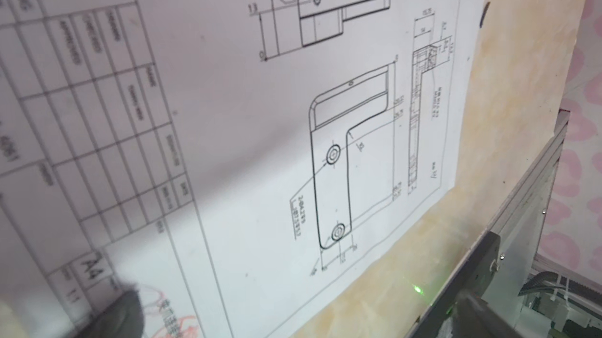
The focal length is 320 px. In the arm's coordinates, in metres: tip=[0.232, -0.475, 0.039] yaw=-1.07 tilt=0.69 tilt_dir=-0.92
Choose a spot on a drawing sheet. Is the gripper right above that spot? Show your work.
Drawing sheet: at (160, 45)
Spot straight below the gripper: (239, 251)
Gap right in the image ~ -0.018 m
Gap up in the image ~ 0.070 m
Image right, in the arm's axes = (cos(yaw), sin(yaw)) = (cos(-1.07), sin(-1.07)) = (0.480, -0.877)
Image up, in the arm's axes = (-sin(yaw), cos(yaw)) = (0.877, 0.480)
Move = gap right * image right + gap up * image up = -0.018 * (0.480, -0.877) + 0.070 * (0.877, 0.480) = (0.053, 0.049) m
Target = tip + move = (0.232, -0.475) + (0.053, 0.049) = (0.285, -0.426) m
Distance to move = sqrt(0.053**2 + 0.049**2) = 0.072 m
Lined up (within 0.02 m)? 0.072 >= 0.02, so no
